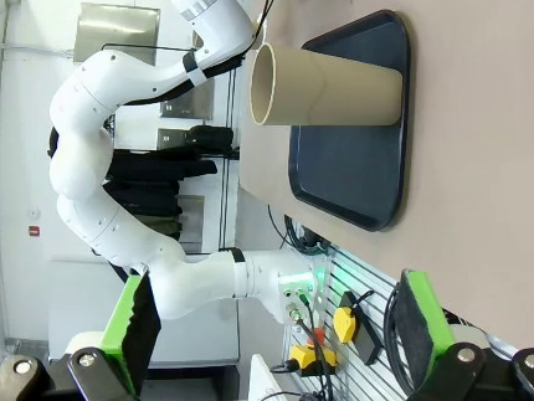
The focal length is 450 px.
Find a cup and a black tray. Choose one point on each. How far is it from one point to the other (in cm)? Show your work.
Cup: pixel (302, 87), depth ≈ 43.2 cm
Black tray: pixel (345, 168), depth ≈ 61.4 cm
Difference across the image ≈ 11.2 cm
Depth difference = 61.4 − 43.2 = 18.2 cm
Straight-line distance = √(difference across the image² + depth difference²) = √(11.2² + 18.2²) = 21.4 cm
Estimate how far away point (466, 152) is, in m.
0.385
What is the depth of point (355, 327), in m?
0.803
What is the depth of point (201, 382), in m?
5.134
